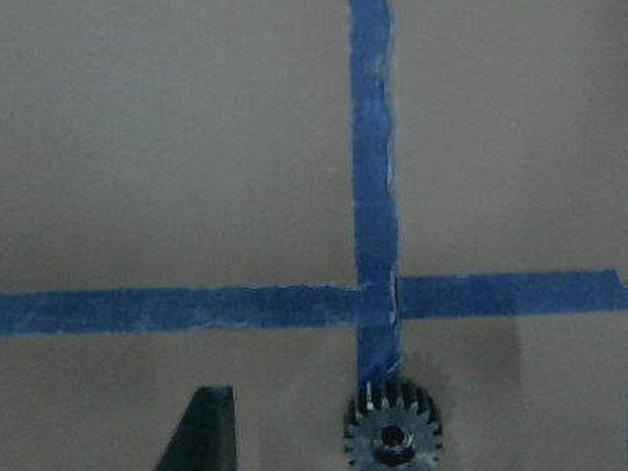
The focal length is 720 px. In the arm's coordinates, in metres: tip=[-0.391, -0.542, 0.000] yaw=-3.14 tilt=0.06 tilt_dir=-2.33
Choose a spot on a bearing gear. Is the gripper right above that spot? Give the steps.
Bearing gear: pixel (394, 440)
Going straight down, the gripper lands at: (428, 404)
Offset right in the image ≈ -0.008 m
Offset up in the image ≈ -0.008 m
Image right, in the arm's axes = (cos(yaw), sin(yaw)) = (cos(-3.14), sin(-3.14)) = (-1.000, -0.002)
Image up, in the arm's axes = (-sin(yaw), cos(yaw)) = (0.002, -1.000)
Move = offset right × image right + offset up × image up = -0.008 × (-1.000, -0.002) + (-0.008) × (0.002, -1.000) = (0.008, 0.008) m
New position = tip + move = (-0.391, -0.542) + (0.008, 0.008) = (-0.383, -0.534) m
Length of the move = √(0.008² + 0.008²) = 0.011 m
Lined up (within 0.02 m)? 0.011 < 0.02, so yes
